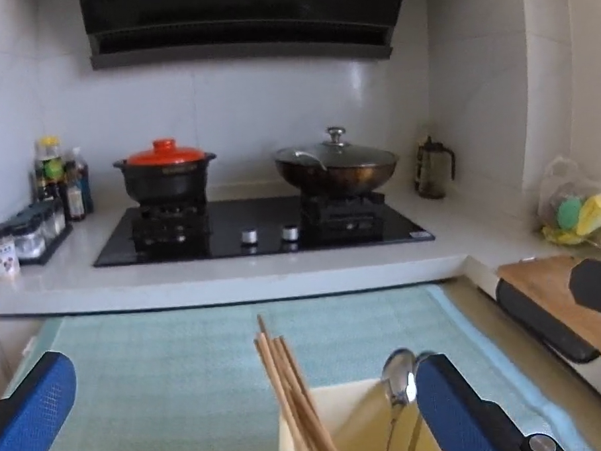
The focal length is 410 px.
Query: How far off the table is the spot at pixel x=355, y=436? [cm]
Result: 6.1 cm
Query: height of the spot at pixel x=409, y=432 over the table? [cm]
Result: 8.1 cm
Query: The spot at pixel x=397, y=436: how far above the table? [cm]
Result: 7.4 cm
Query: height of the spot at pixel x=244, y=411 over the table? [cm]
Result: 0.0 cm
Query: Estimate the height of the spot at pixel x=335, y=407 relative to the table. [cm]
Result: 10.3 cm
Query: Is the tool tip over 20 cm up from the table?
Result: Yes
